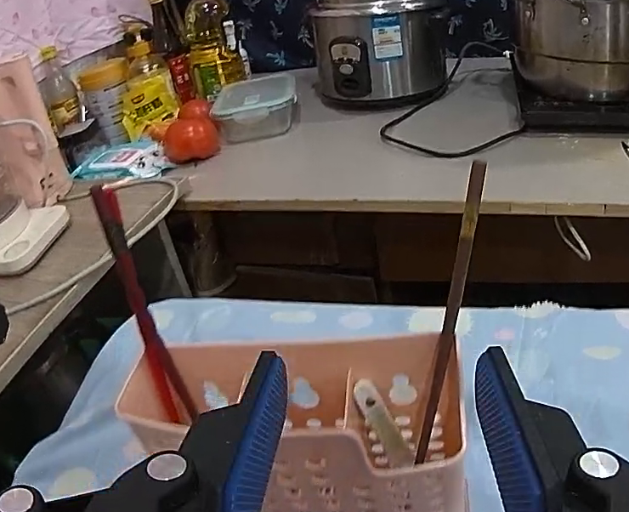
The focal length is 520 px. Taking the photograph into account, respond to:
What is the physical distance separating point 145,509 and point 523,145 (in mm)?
742

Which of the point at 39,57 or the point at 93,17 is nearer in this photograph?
the point at 39,57

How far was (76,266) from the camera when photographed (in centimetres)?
59.0

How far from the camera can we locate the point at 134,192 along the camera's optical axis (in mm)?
745

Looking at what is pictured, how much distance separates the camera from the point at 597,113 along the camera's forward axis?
67.8cm

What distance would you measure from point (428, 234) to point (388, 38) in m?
0.346

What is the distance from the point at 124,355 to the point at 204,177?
0.358 meters

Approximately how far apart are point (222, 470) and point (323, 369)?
0.723 ft

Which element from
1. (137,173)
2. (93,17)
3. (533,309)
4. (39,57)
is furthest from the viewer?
(93,17)

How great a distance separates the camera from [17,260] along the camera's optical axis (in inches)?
23.10

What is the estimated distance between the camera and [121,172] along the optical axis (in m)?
0.809

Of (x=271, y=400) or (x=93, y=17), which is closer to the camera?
(x=271, y=400)

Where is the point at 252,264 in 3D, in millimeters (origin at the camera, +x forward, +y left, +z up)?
(940, 112, -15)

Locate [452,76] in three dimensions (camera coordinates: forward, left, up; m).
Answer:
(0.993, -0.273, 0.363)

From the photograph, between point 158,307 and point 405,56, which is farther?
point 405,56

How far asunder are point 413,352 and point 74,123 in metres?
0.878

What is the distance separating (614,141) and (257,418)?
0.757 m

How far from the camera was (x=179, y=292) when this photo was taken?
0.842m

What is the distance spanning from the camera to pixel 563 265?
707 millimetres

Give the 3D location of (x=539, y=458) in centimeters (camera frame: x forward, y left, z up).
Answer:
(7.7, -3.6, -3.4)

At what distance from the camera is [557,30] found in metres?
0.648

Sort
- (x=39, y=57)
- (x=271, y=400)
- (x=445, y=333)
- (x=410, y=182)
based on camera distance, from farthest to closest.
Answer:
(x=39, y=57)
(x=410, y=182)
(x=445, y=333)
(x=271, y=400)

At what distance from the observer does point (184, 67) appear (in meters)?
1.017
